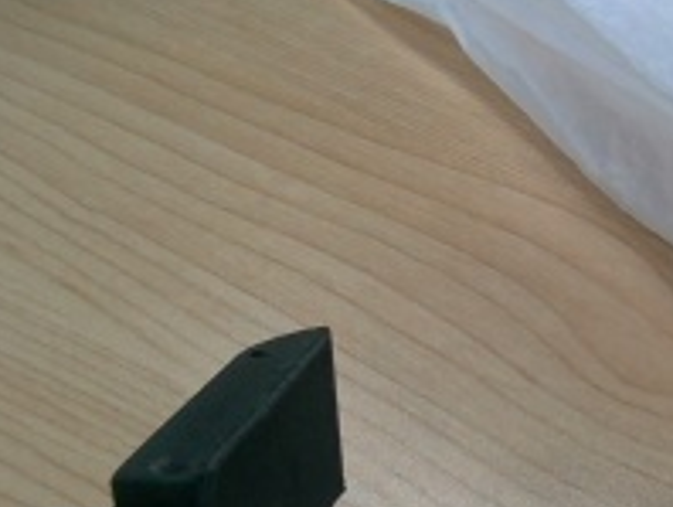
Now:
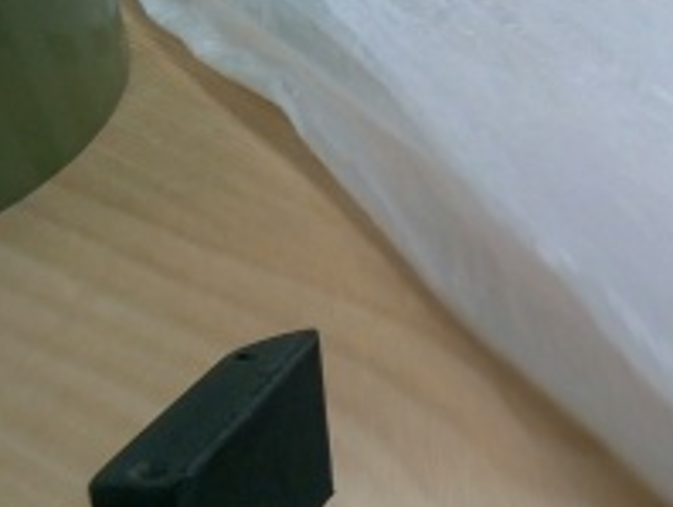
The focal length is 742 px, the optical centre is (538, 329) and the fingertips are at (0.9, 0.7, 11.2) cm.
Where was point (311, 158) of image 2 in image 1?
[475, 72]
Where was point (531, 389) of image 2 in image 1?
out of view
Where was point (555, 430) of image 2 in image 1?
out of view
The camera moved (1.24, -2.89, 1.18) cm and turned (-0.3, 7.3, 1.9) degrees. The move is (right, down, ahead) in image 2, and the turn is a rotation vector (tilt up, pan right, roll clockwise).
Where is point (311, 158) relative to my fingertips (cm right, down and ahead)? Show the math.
In image 1: (475, 72)
Lens distortion: small
With the camera's turn undone = (475, 72) rotated by (0.3, -7.3, -1.9) degrees = (369, 66)
Shift in y = 66 - 158 = -92 px
Pixels from centre = 66 - 329 = -263 px
Depth = (focal length · move down - pixels from centre · move ahead) / shift = (742 · (-2.89) - (-263) · 1.18) / (-92) = (-2144.38 - (-310.34)) / (-92) = -1834.04 / (-92) = 19.9 cm
Right of the camera = (x - centre x) · depth / focal length = (311 - 538) · 19.9 / 742 = -6.1 cm
Down from the camera = (y - centre y) · depth / focal length = (158 - 329) · 19.9 / 742 = -4.6 cm
Offset = (right, down, depth) - fingertips = (-6.1, -4.6, 19.9) - (0.9, 0.7, 11.2) = (-7.0, -5.3, 8.7) cm
If I closed now, would that point be between the fingertips? no
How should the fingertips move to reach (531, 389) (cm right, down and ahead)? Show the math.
In image 1: out of view, so can't triangulate
Depth ≈ 15.8 cm
Right of the camera = (x - centre x) · depth / focal length = (531 - 538) · 15.8 / 742 = -0.1 cm
Down from the camera = (y - centre y) · depth / focal length = (389 - 329) · 15.8 / 742 = 1.3 cm
Offset = (right, down, depth) - fingertips = (-0.1, 1.3, 15.8) - (0.9, 0.7, 11.2) = (-1.0, 0.6, 4.6) cm
If I closed now, would that point be between the fingertips? no
